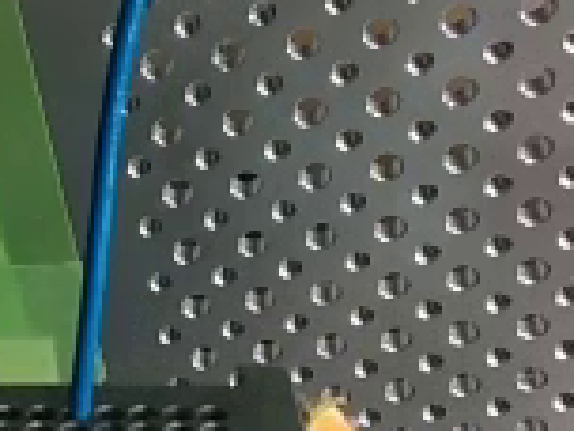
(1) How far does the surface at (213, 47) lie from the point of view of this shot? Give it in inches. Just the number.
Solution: 12.5
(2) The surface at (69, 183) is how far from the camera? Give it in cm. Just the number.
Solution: 33.3
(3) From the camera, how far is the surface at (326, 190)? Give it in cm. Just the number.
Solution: 34.0
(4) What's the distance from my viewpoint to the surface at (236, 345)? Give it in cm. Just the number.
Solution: 36.4
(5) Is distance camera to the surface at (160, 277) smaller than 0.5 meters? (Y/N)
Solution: Y.
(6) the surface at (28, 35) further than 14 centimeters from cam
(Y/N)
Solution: Y.
